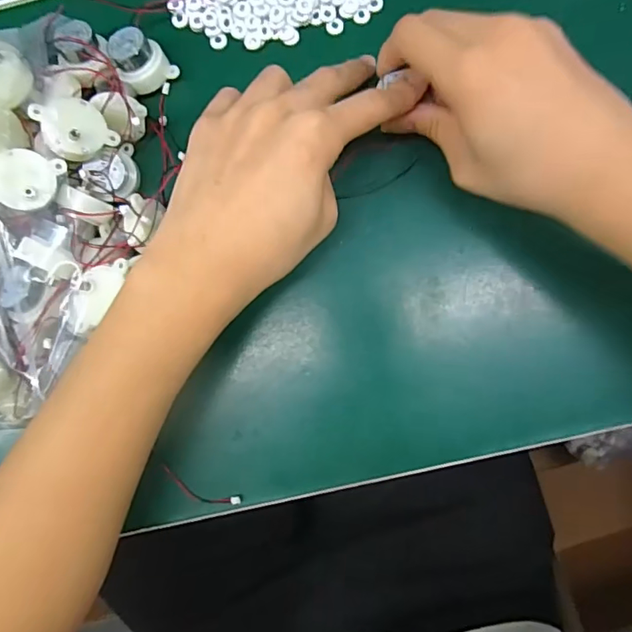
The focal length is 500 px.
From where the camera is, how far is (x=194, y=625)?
1.457 ft

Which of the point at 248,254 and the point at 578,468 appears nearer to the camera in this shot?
the point at 248,254

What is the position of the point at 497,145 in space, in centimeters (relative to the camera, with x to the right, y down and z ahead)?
(8.3, -7.8, 23.1)

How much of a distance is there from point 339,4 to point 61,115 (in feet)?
0.58

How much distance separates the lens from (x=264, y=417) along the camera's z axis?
310 millimetres

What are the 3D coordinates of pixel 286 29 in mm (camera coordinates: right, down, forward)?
(-18, -177, 308)

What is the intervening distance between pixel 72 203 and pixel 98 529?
17.7 cm

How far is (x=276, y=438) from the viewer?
0.31 m

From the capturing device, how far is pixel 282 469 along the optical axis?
0.31 meters

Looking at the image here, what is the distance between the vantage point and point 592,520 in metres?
1.27

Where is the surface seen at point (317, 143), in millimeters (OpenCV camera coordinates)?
(1, -78, 227)

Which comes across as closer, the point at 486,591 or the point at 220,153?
the point at 220,153

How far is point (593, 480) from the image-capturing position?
1.27 metres

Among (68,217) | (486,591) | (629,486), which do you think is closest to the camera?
(68,217)

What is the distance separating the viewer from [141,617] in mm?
457

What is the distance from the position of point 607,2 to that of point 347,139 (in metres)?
0.20

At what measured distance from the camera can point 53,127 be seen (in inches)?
10.12

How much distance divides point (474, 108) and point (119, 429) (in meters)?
0.22

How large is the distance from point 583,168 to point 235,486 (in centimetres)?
25.1

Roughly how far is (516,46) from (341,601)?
0.41 meters

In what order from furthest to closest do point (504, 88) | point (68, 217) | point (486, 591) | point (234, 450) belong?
point (486, 591) → point (234, 450) → point (68, 217) → point (504, 88)

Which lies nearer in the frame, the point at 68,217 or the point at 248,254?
the point at 248,254

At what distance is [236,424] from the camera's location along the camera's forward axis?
31.0 cm
